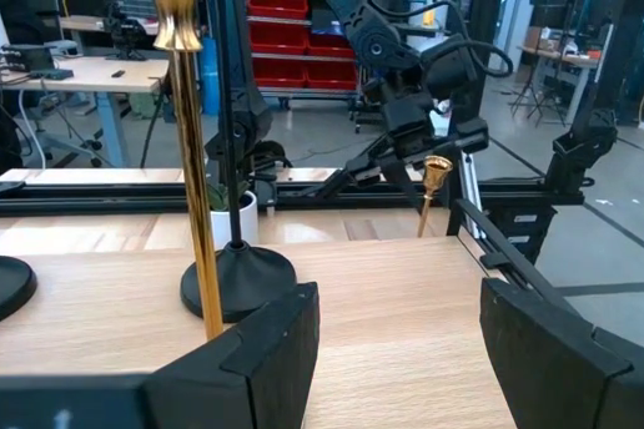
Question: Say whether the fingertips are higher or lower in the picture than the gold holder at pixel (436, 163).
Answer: In the picture, the fingertips appear lower than the gold holder at pixel (436, 163).

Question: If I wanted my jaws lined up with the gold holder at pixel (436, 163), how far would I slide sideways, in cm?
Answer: Something like 7.4 cm right.

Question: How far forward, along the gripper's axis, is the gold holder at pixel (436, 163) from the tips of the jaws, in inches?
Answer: 15.6 in along the approach axis.

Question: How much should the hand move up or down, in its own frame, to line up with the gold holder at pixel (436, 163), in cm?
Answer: Move the gripper 4.0 cm down.

